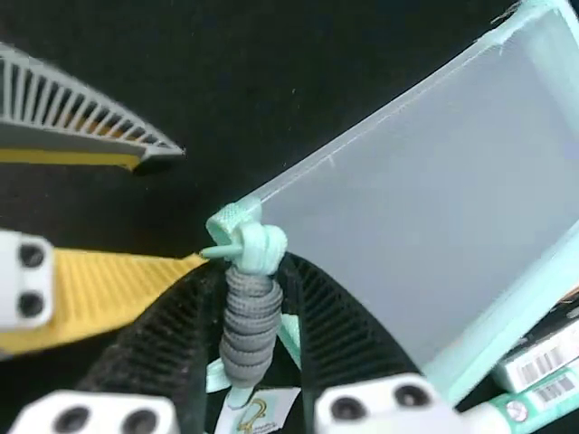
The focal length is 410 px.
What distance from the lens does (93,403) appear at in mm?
73

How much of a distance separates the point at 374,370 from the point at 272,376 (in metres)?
0.120

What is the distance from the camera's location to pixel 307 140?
0.677 feet

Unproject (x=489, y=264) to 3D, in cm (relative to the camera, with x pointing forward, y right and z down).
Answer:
(22.4, 11.2, 2.9)

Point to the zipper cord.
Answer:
[246, 312]

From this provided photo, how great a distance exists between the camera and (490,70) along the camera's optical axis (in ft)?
0.772

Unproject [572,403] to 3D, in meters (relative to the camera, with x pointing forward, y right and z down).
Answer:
(0.214, 0.151, 0.101)

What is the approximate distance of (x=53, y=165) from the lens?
0.186 m

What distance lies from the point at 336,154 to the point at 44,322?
6.11 inches

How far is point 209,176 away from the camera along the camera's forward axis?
0.644ft

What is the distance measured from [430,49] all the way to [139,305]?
199 millimetres

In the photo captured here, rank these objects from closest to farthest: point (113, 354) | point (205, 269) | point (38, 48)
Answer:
point (113, 354), point (205, 269), point (38, 48)

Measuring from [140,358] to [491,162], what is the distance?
213 mm

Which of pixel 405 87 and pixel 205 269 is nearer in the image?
pixel 205 269

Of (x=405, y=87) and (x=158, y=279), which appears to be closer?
(x=158, y=279)

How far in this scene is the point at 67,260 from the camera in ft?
0.331

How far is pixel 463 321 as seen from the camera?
0.218 metres

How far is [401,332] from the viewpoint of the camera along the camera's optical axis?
212mm
